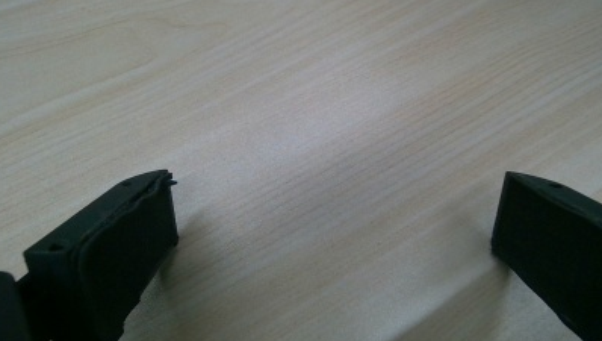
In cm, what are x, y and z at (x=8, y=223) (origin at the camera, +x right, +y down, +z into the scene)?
(-9.0, 1.6, 10.1)

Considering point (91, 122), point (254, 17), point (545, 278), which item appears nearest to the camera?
point (545, 278)

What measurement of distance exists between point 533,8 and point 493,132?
0.230ft

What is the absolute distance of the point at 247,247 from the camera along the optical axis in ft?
0.322

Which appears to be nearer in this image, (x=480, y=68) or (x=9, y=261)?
(x=9, y=261)

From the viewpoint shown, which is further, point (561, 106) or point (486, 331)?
point (561, 106)

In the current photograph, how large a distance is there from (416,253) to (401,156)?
0.032 meters

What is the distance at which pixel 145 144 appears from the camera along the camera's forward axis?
11.2 cm

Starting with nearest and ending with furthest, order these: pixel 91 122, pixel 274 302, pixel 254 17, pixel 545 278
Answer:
1. pixel 545 278
2. pixel 274 302
3. pixel 91 122
4. pixel 254 17

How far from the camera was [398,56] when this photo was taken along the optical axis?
128 millimetres

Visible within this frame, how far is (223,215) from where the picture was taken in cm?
10.2

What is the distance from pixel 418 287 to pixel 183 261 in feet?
0.225

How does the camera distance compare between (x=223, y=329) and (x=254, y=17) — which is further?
(x=254, y=17)

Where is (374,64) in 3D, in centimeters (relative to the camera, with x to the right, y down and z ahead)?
(2.9, -4.1, 12.6)

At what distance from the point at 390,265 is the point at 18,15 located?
0.179 m

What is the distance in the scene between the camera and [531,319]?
0.092m

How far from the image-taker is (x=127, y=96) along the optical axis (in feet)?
0.396

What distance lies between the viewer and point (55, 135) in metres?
0.114

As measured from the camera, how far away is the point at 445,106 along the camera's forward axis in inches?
4.65

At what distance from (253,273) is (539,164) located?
0.327ft

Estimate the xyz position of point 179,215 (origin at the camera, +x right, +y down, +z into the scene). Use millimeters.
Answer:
(-38, 14, 102)

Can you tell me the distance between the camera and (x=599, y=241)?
0.199ft
